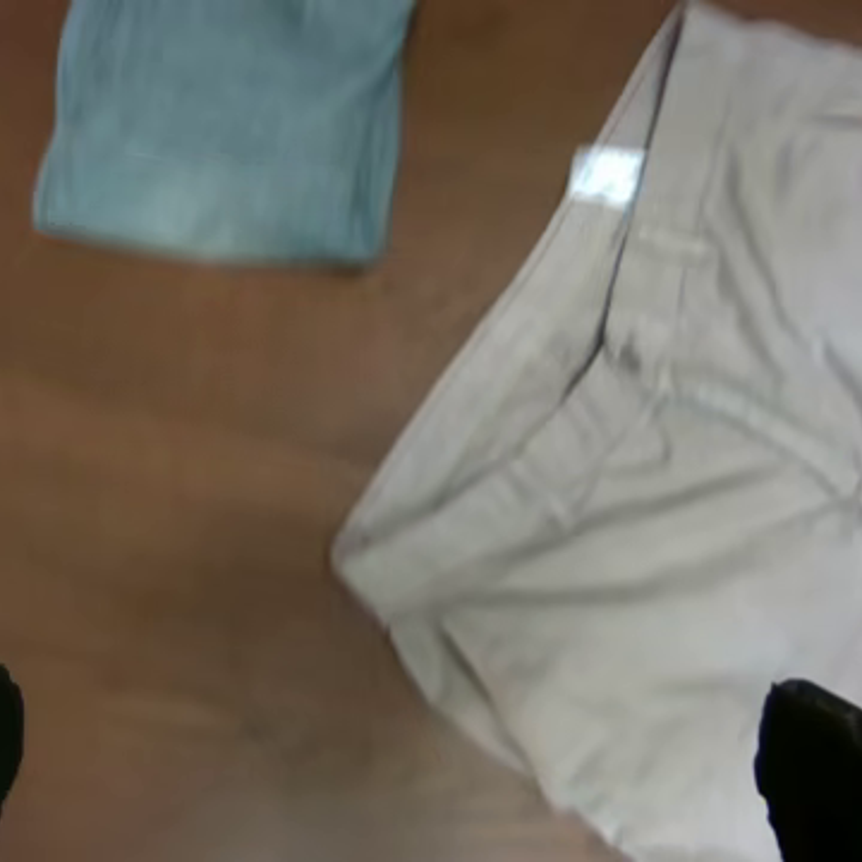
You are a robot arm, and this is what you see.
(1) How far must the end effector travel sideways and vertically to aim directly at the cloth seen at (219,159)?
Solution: left: 11.0 cm, up: 1.3 cm
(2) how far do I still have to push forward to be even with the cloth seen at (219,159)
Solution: 43.6 cm
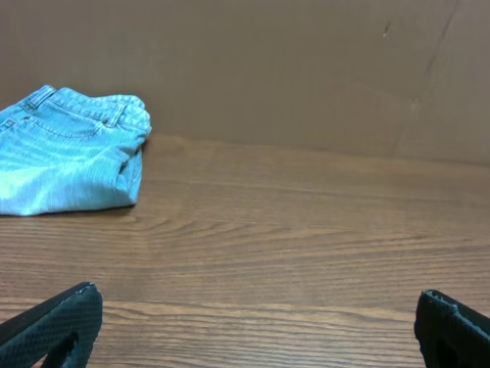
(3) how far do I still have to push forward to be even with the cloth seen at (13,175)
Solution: 26.4 cm
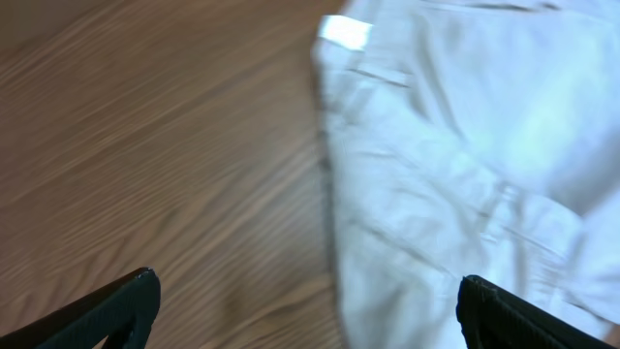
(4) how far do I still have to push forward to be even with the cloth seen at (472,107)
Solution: 23.7 cm
